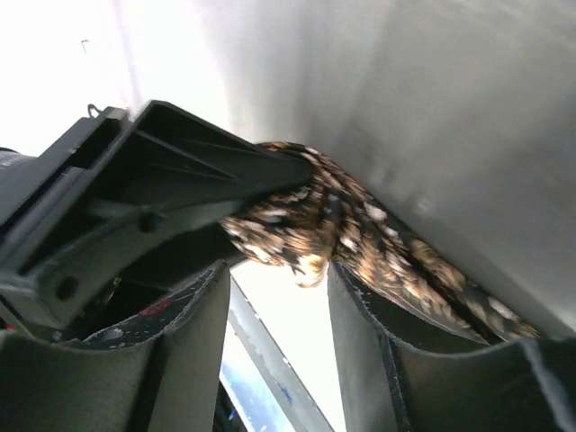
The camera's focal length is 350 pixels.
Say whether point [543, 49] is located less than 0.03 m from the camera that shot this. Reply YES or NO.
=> NO
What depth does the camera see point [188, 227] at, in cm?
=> That's 14 cm.
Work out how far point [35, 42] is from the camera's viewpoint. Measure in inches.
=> It's roughly 25 in from the lens.
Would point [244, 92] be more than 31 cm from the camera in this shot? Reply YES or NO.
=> NO
